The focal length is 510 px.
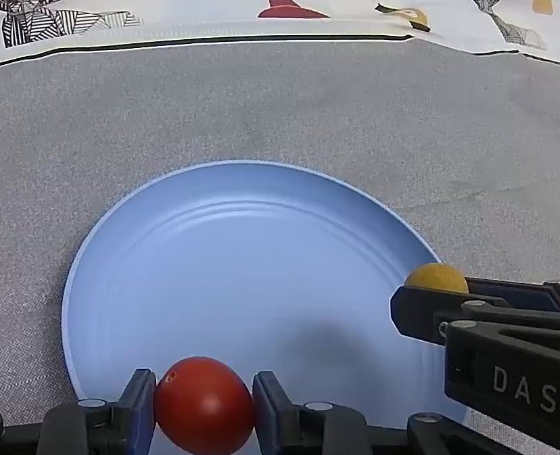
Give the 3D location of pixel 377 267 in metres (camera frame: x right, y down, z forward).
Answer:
(0.055, 0.022, 0.279)

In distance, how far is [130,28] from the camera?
0.386 m

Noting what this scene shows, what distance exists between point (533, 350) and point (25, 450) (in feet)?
0.356

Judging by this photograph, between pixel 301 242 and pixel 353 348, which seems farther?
pixel 301 242

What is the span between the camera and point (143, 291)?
23.3 cm

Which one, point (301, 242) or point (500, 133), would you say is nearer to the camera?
point (301, 242)

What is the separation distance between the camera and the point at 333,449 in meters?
0.081

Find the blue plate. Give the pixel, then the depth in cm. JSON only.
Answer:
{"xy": [249, 242], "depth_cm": 27.0}

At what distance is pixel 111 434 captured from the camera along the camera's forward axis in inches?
3.72

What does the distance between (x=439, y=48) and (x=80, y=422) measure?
20.60 inches

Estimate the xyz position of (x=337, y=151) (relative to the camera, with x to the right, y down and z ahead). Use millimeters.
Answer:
(41, -53, 345)

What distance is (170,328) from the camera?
0.737 feet

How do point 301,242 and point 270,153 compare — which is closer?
point 301,242

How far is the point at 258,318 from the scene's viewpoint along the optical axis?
241 mm

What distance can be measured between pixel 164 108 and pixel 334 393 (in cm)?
21.6

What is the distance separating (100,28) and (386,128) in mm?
246

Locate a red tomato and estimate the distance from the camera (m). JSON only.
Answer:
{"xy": [203, 408], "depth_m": 0.128}

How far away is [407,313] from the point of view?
0.185 meters

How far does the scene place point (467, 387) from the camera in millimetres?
120
